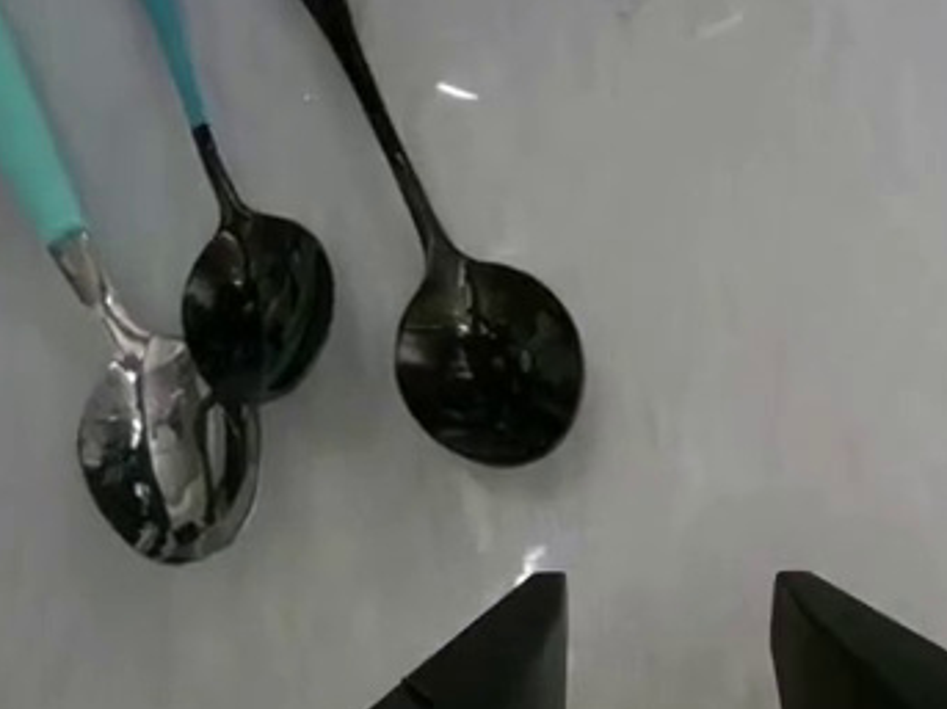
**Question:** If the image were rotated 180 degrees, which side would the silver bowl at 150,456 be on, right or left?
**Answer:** right

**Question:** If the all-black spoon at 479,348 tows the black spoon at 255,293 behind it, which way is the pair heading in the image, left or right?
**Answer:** right

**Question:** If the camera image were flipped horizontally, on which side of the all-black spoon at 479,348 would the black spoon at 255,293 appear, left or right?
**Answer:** right

